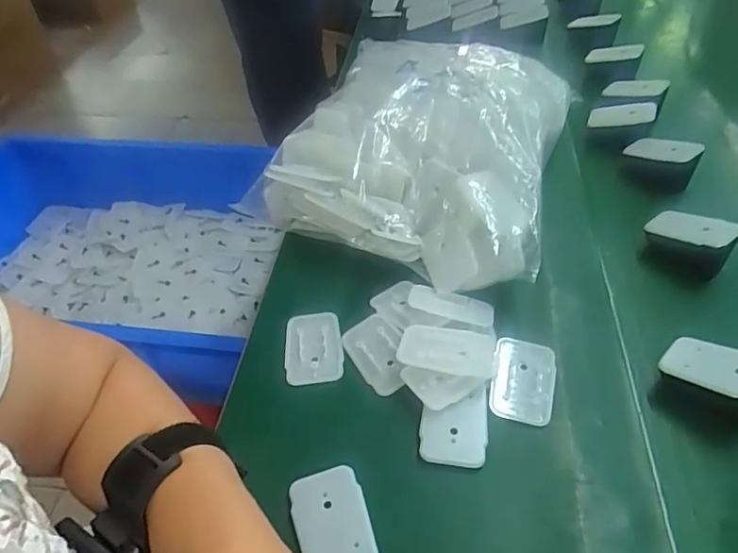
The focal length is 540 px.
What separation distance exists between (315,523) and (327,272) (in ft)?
0.723

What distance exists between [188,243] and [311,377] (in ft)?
1.613

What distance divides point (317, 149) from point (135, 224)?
1.533ft

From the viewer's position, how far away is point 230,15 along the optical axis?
1049 mm

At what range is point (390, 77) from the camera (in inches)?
20.60

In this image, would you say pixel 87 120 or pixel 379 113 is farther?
pixel 87 120

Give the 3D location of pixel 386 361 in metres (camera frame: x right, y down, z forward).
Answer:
(0.013, 0.065, 0.415)

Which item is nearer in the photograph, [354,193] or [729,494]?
[729,494]

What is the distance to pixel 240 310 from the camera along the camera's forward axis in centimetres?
75.7

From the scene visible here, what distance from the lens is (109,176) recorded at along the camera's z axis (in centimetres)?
89.5

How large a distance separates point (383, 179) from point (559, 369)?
216mm

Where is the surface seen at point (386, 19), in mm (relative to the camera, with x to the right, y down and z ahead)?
(25, -373, 789)

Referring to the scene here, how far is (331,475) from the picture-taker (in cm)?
35.2

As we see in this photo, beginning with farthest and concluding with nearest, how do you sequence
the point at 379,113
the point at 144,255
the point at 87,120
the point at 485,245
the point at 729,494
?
1. the point at 87,120
2. the point at 144,255
3. the point at 379,113
4. the point at 485,245
5. the point at 729,494

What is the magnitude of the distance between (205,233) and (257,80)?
429 millimetres

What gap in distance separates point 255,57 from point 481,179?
77.3cm

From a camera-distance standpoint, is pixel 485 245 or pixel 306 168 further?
pixel 306 168

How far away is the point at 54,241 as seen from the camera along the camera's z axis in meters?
0.857

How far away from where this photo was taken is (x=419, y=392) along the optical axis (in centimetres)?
38.2

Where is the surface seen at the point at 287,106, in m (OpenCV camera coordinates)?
(-0.169, -0.352, 1.122)

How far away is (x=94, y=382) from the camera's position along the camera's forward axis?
29.9 centimetres

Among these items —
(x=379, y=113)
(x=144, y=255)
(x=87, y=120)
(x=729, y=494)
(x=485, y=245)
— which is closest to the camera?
(x=729, y=494)

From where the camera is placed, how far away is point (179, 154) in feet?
2.786
